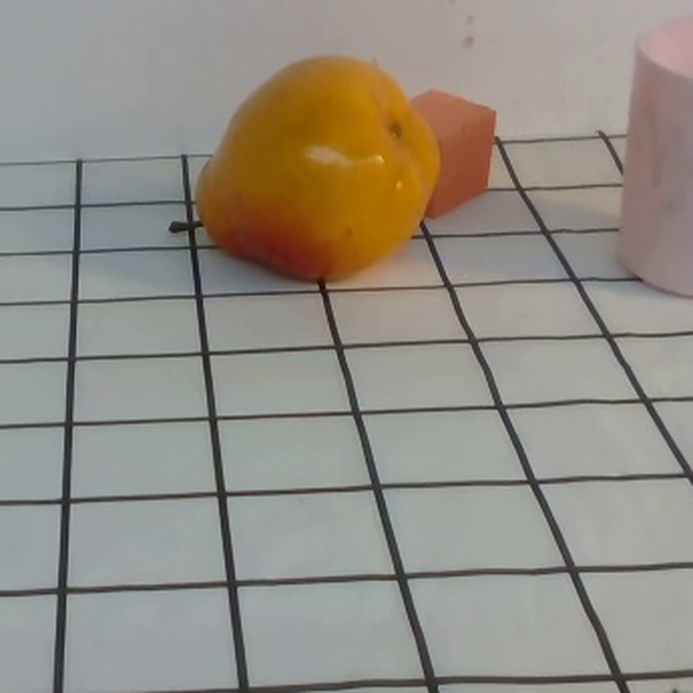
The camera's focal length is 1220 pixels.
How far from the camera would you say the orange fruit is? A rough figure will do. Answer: 17 inches.
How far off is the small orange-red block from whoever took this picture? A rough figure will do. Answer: 20 inches.
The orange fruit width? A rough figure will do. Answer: 3 inches.
